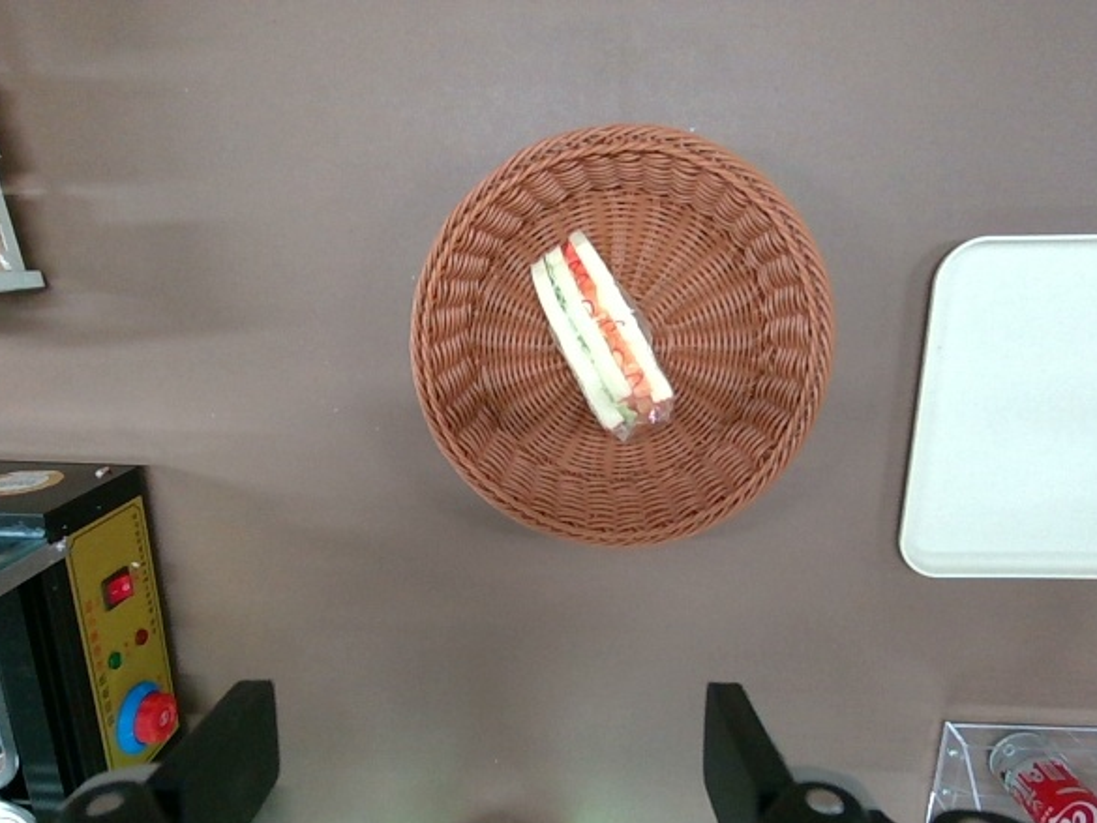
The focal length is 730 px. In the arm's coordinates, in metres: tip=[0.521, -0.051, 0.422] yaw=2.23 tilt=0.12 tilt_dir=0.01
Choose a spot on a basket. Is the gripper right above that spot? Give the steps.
Basket: pixel (509, 450)
Where the gripper would land: (571, 388)
Error right in the image ≈ -0.049 m
Error up in the image ≈ -0.048 m
Image right, in the arm's axes = (cos(yaw), sin(yaw)) = (cos(2.23), sin(2.23)) = (-0.612, 0.790)
Image up, in the arm's axes = (-sin(yaw), cos(yaw)) = (-0.790, -0.612)
Move = error right × image right + error up × image up = -0.049 × (-0.612, 0.790) + (-0.048) × (-0.790, -0.612) = (0.068, -0.009) m
Goal = tip + move = (0.521, -0.051) + (0.068, -0.009) = (0.589, -0.060) m
Distance to move = √(0.068² + (-0.009)²) = 0.069 m
Lined up (within 0.02 m)? 0.069 ≥ 0.02, so no
